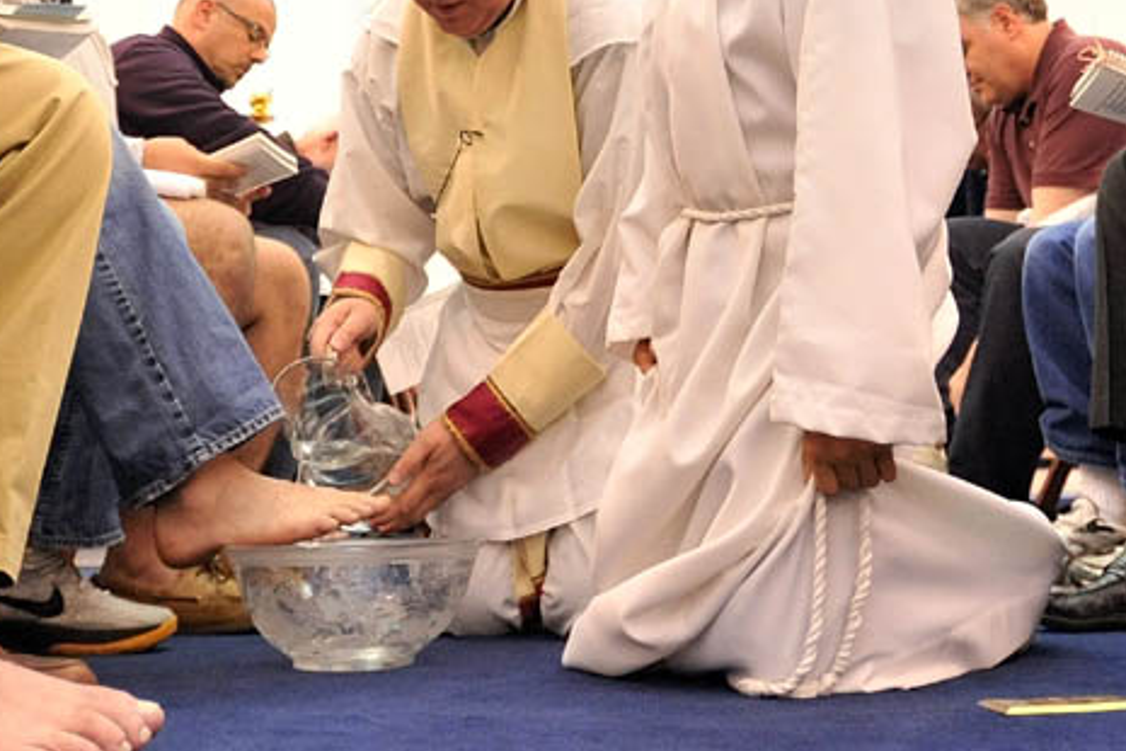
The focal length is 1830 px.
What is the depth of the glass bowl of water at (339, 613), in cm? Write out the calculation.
Edges: (231, 561), (477, 550)
Actual size ~ 30.5 cm
Apparent size = sqrt((477 - 231)**2 + (561 - 550)**2) = 246 px
Depth = focal length * actual size / apparent size = 1830 * 30.5 / 246 = 226.9 cm
